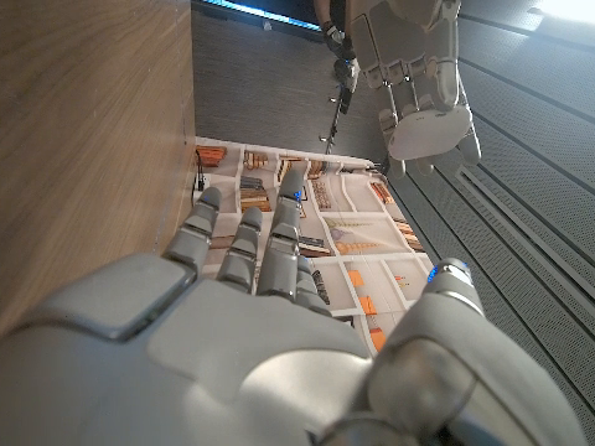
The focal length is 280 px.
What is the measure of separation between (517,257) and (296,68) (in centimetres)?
173.6

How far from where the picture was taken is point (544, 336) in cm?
119.0

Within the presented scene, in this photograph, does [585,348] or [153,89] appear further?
[585,348]

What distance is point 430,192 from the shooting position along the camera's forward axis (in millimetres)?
1995

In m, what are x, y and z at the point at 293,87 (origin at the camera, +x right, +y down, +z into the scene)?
(-0.029, -0.918, 2.060)

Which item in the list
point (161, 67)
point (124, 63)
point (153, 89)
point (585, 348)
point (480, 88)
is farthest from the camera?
point (480, 88)

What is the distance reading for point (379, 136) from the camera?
2.377 m

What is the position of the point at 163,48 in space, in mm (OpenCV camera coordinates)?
(-224, -268, 477)

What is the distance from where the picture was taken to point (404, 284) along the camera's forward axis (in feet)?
2.892

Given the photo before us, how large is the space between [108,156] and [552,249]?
5.270ft

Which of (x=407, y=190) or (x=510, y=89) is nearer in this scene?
(x=510, y=89)

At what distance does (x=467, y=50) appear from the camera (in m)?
1.725

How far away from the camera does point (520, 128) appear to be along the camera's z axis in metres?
1.378

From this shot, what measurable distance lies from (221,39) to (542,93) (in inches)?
71.48

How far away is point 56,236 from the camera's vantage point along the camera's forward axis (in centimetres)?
19.8

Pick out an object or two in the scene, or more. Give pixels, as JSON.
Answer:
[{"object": "case", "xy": [429, 134]}]

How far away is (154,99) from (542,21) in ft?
5.862

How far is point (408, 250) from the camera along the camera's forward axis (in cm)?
100.2
